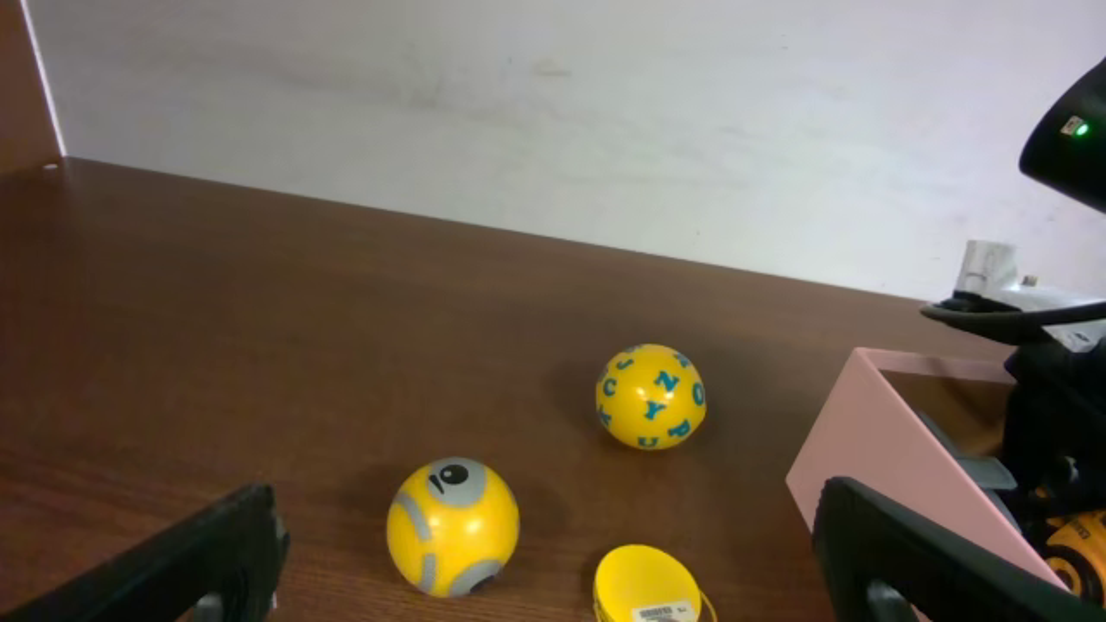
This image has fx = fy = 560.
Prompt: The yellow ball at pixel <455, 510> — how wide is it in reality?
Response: Roughly 5 cm.

